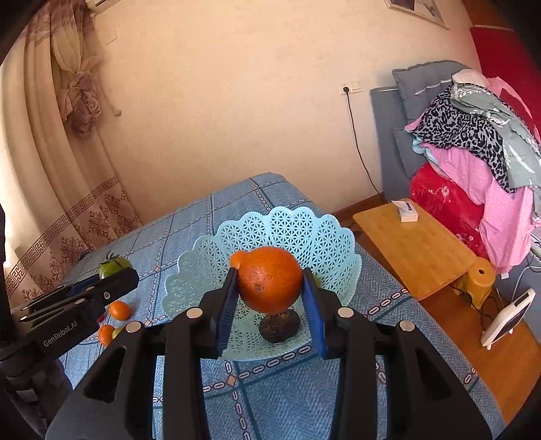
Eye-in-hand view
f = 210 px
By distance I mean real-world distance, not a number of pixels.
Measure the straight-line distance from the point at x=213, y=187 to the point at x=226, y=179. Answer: Around 8.8 centimeters.
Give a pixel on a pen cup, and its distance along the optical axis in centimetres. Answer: I'd need a view that shows the pen cup, and this one doesn't.
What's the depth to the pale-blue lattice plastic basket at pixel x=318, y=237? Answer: Around 25.6 centimeters.
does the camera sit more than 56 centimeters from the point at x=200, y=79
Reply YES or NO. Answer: YES.
